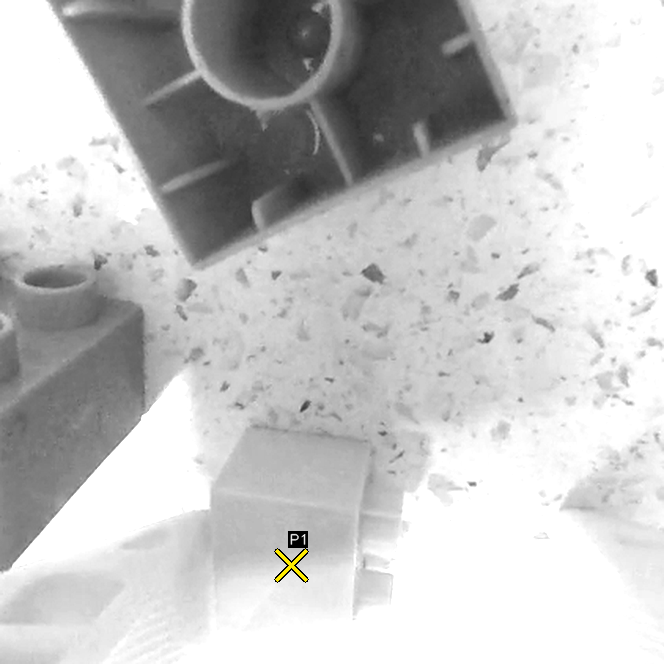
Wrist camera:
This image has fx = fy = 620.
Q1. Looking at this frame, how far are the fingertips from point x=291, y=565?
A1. 18 millimetres.

